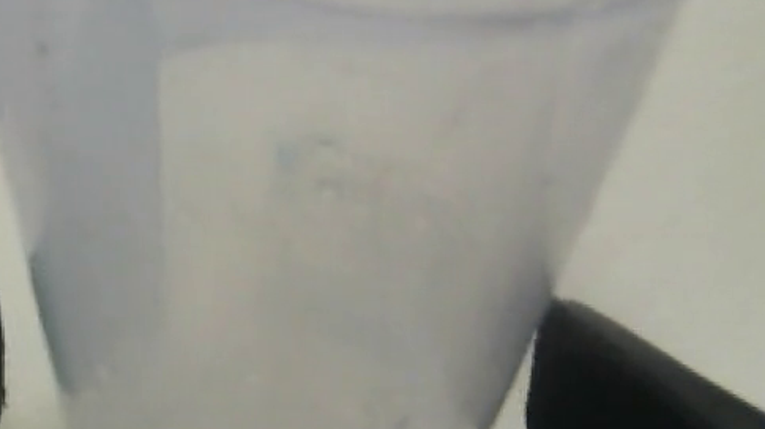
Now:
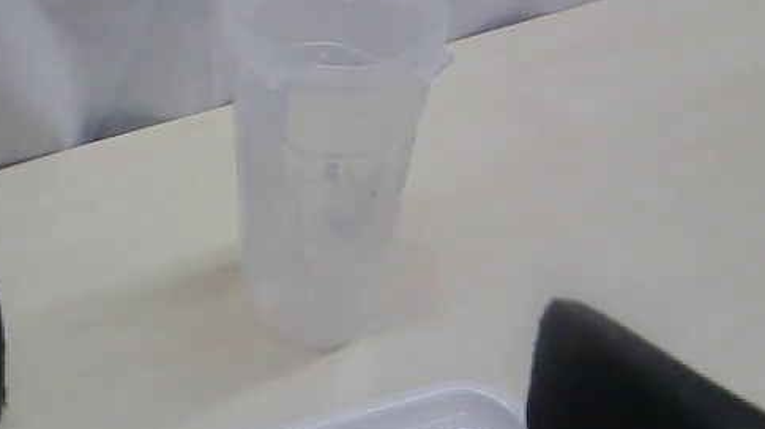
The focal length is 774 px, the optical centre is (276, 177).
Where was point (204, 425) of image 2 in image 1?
out of view
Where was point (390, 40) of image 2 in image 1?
out of view
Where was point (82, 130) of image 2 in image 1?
out of view
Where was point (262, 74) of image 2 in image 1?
out of view
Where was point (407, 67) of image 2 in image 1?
out of view
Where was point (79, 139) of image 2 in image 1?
out of view
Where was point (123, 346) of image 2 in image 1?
out of view
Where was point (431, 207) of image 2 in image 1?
[433, 236]
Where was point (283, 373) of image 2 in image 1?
out of view
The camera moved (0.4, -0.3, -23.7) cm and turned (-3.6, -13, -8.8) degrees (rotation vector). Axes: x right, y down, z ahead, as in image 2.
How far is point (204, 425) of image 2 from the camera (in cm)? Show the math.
Match in image 1: out of view, so can't triangulate
Estimated depth ≈ 34.0 cm
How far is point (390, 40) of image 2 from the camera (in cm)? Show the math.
Match in image 1: out of view, so can't triangulate
Estimated depth ≈ 30.7 cm
